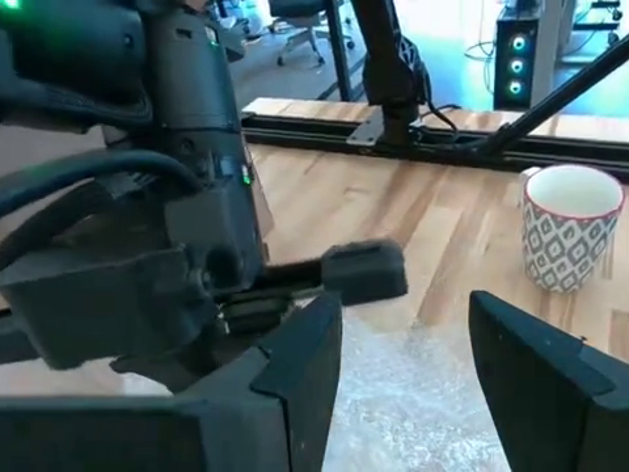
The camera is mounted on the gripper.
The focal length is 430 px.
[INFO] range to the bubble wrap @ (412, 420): 357 millimetres.
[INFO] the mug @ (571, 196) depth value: 385 millimetres.
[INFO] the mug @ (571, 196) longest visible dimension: 123 millimetres.
